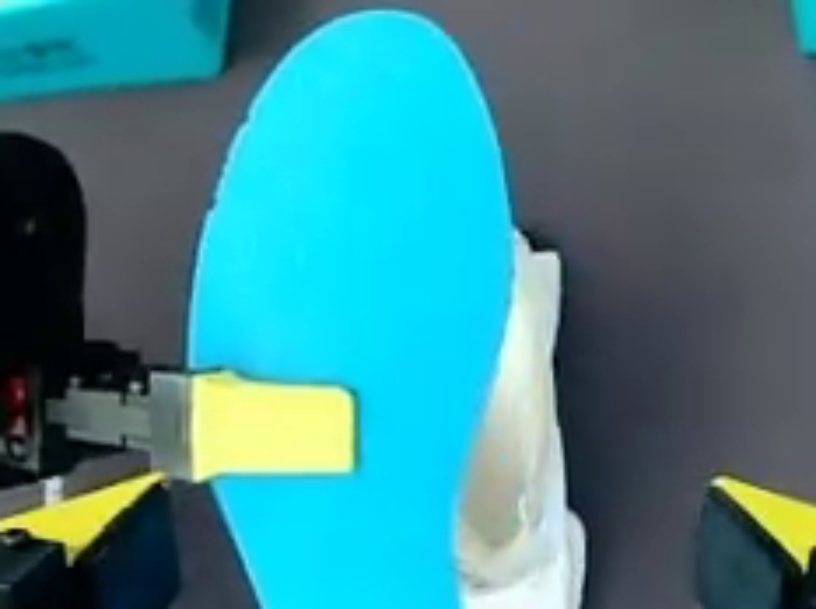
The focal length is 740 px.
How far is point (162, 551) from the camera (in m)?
0.10
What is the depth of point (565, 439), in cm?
43.6
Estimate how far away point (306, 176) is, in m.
0.20
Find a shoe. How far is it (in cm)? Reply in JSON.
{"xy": [520, 484], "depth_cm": 33.8}
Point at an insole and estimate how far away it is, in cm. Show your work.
Location: (358, 379)
Edges: (154, 399), (483, 420)
Apparent size = √((483 - 154)² + (420 - 399)²) = 330 px
True size ≈ 8.2 cm
Distance = focal length × true size / apparent size = 740 × 8.2 / 330 = 18.4 cm
